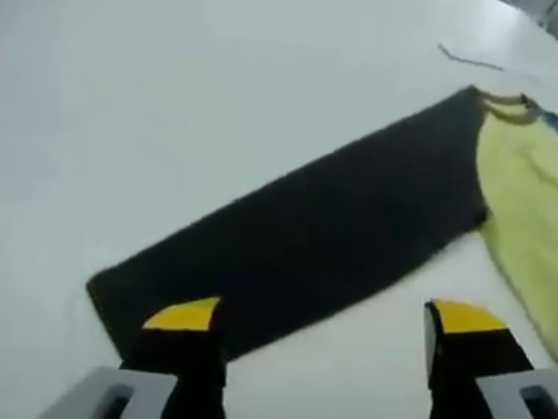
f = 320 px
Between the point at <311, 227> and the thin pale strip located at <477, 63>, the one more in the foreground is the point at <311, 227>.
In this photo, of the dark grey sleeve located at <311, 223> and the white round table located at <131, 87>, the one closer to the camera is the dark grey sleeve.
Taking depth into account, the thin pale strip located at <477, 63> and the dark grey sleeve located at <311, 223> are 44.1 cm apart.
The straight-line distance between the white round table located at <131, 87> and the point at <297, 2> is 34.2 cm.
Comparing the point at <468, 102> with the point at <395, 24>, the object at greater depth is the point at <395, 24>.
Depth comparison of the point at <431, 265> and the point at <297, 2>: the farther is the point at <297, 2>.
